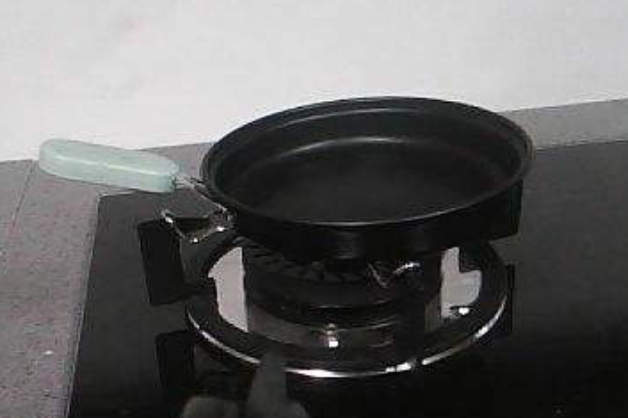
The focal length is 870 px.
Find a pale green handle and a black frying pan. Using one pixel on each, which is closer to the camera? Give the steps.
Pale green handle: at (80, 160), depth ≈ 39.1 cm
Black frying pan: at (362, 178), depth ≈ 49.9 cm
Compare the depths: 39.1 < 49.9
Closer to the camera: pale green handle
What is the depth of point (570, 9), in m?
0.71
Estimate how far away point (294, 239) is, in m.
0.39
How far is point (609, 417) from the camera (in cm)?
38.3
